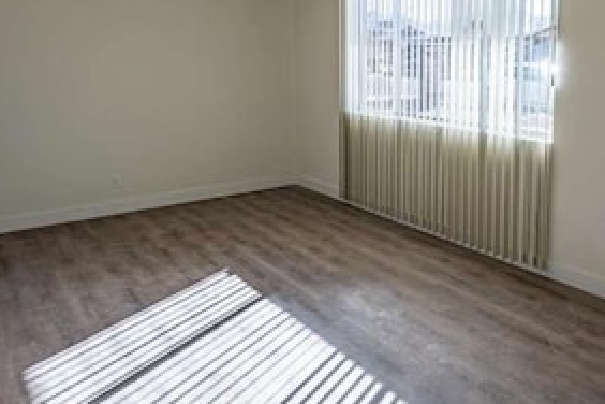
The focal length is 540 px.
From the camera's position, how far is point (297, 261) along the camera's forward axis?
4.12 meters

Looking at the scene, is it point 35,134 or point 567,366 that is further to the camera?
point 35,134

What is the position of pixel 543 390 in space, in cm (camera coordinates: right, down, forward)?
(109, 83, 239)

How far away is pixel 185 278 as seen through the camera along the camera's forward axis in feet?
13.0

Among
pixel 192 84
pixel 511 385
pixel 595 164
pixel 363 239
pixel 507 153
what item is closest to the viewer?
pixel 511 385

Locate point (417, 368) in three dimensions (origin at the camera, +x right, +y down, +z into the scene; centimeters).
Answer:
(58, 77, 268)

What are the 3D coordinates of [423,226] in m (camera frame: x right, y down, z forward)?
(1.05, 0.20, 4.52)

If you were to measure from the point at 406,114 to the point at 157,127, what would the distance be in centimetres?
240

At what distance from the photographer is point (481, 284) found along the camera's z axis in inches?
137

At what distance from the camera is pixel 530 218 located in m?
3.48

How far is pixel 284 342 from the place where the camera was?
120 inches

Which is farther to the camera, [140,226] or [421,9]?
[140,226]

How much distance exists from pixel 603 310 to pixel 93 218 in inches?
168

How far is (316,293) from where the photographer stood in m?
3.57

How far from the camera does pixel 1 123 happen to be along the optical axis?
490cm

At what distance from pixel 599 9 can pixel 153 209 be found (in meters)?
4.30

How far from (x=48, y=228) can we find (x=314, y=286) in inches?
102

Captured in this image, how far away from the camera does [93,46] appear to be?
199 inches

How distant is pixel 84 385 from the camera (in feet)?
9.38

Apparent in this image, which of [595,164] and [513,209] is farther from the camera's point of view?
[513,209]

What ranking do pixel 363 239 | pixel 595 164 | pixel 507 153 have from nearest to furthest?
pixel 595 164, pixel 507 153, pixel 363 239

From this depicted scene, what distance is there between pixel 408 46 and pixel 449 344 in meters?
2.50

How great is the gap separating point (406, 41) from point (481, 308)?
2.28m
